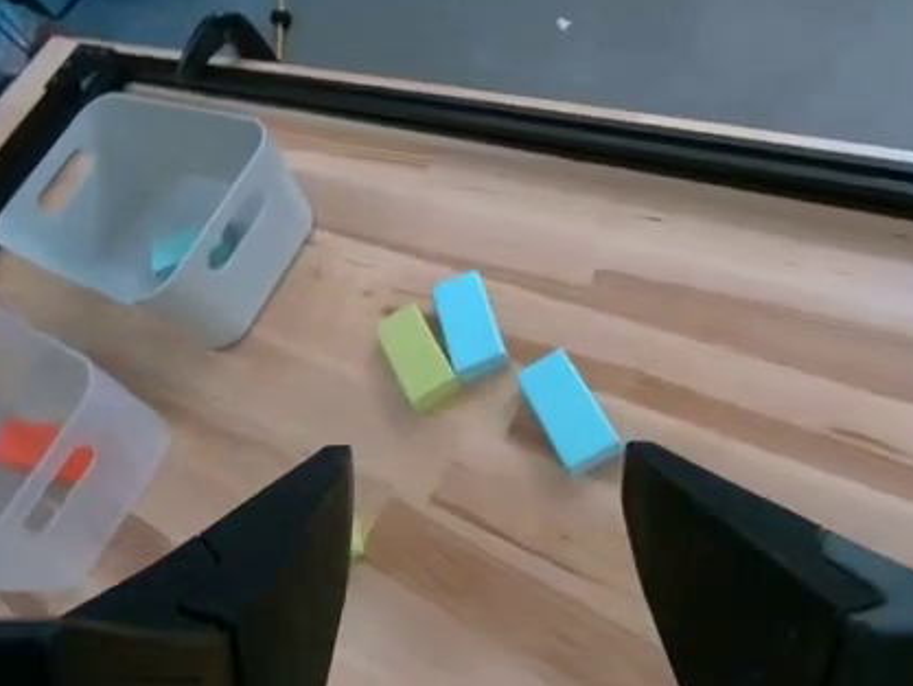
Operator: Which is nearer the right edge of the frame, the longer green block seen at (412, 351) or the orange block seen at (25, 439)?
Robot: the longer green block
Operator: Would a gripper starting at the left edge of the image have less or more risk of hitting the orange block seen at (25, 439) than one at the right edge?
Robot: more
